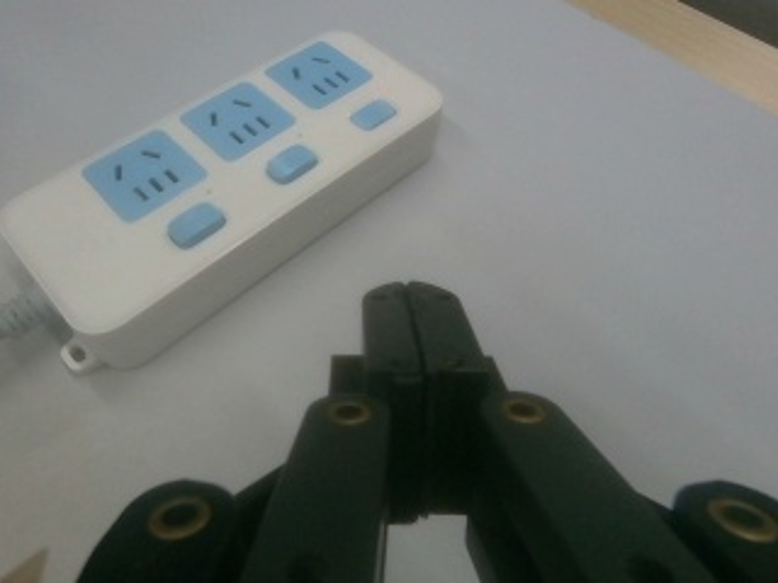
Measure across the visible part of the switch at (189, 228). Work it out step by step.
Actual size ~ 1.8 cm
Endpoints: (173, 239), (218, 210)
Size in the image = sqrt((218 - 173)**2 + (239 - 210)**2) = 54 px
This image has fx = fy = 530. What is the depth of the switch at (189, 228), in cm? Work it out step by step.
Distance from the camera = focal length * actual size / size in the image = 530 * 1.8 / 54 = 17.7 cm
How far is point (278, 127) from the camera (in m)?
0.20
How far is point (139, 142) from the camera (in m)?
0.20
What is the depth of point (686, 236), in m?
0.22
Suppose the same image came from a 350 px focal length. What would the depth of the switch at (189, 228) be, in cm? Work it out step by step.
Distance from the camera = focal length * actual size / size in the image = 350 * 1.8 / 54 = 11.7 cm
